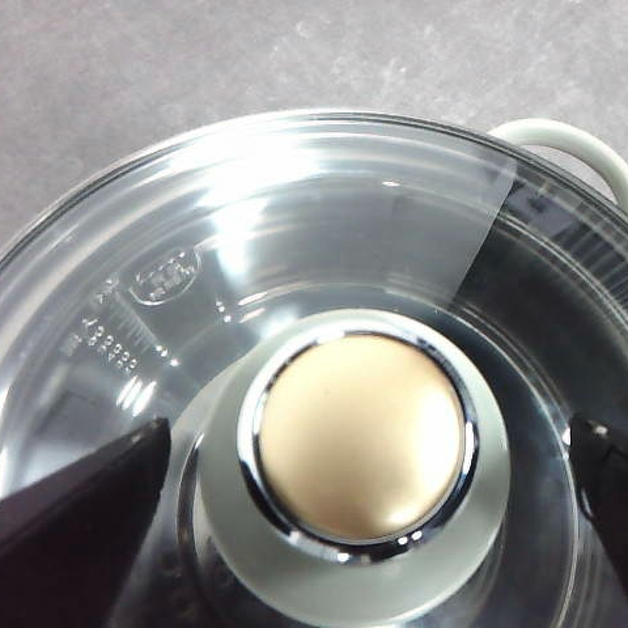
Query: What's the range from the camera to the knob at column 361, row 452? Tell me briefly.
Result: Depth: 11.3 cm.
